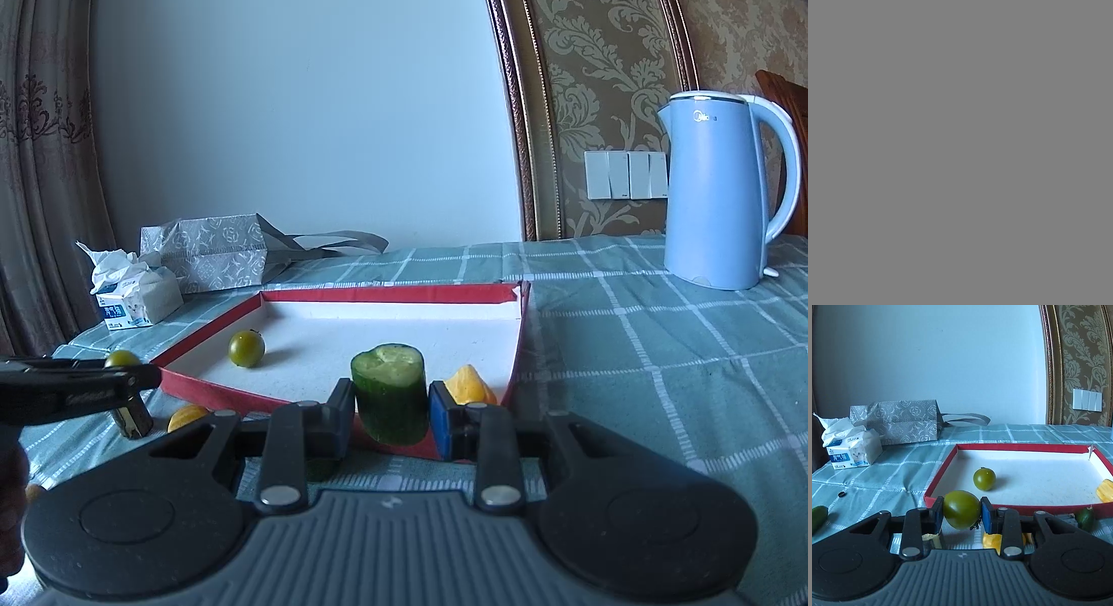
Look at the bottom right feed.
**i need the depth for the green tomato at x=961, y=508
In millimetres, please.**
124 millimetres

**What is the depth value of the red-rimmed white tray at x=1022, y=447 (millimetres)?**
349 millimetres

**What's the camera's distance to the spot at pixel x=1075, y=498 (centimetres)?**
22.3 centimetres

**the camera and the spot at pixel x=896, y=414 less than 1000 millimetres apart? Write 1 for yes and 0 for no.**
1

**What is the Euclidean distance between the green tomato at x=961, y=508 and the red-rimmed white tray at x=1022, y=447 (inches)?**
10.4 inches

